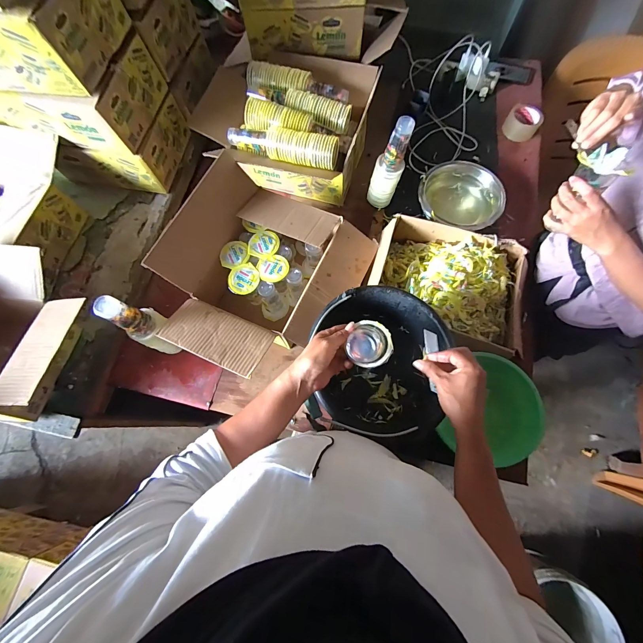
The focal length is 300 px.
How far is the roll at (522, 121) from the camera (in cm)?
95.2
